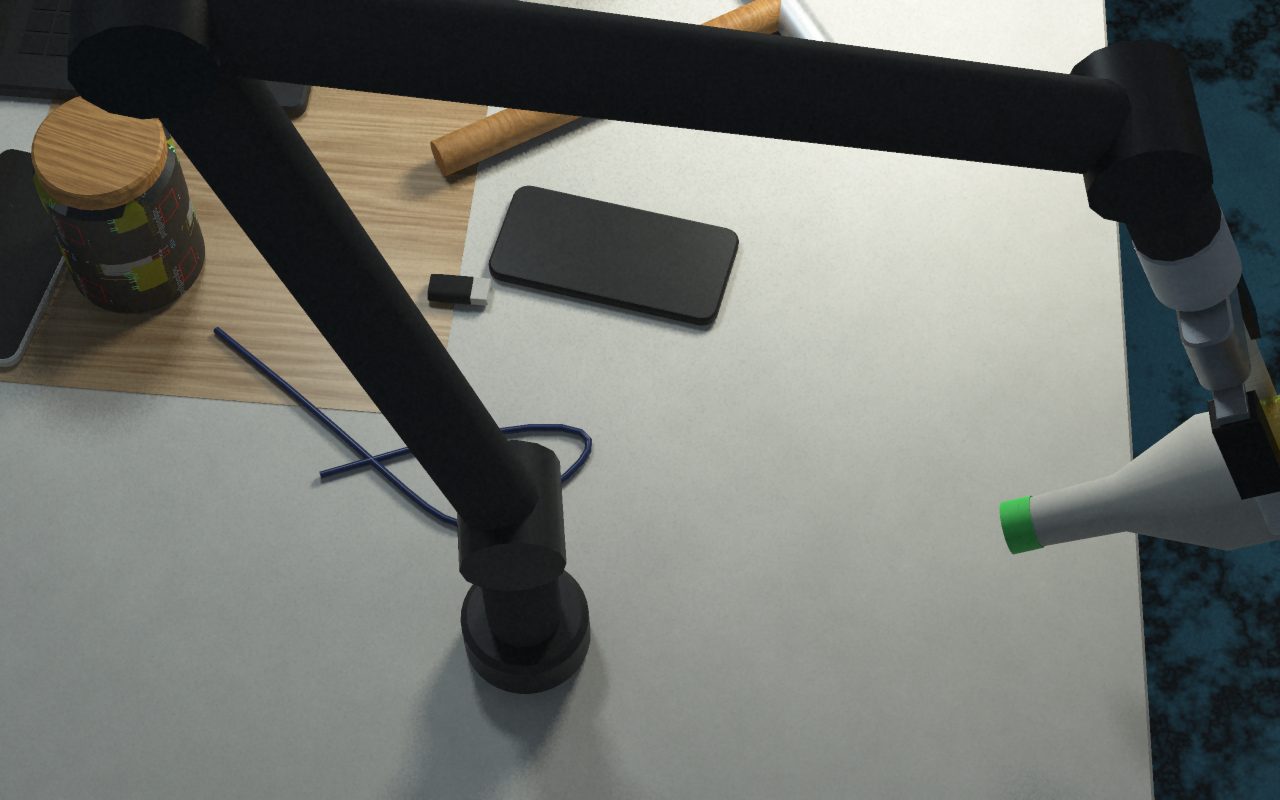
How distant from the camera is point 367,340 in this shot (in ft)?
3.60

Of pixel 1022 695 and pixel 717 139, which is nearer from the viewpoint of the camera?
pixel 1022 695

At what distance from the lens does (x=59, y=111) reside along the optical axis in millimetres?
1475

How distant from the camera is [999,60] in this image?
1643 millimetres

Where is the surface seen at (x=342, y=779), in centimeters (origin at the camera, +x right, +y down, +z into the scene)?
(-17.0, 21.7, 139.3)

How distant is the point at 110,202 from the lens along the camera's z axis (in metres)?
1.45

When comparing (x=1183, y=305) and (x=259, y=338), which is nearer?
(x=1183, y=305)

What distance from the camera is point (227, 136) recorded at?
96.2 cm

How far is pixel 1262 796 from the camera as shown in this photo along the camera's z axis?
228.4cm

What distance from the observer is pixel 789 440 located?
1.50 meters

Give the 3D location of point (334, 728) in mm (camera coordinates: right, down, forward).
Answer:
(-177, 190, 1409)

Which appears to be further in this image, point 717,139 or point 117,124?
point 717,139

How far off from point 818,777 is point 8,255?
2.044 ft

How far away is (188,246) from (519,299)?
211 millimetres

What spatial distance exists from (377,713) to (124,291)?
12.72 inches

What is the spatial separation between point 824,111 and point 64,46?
2.610ft

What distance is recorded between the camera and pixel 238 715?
1414 mm
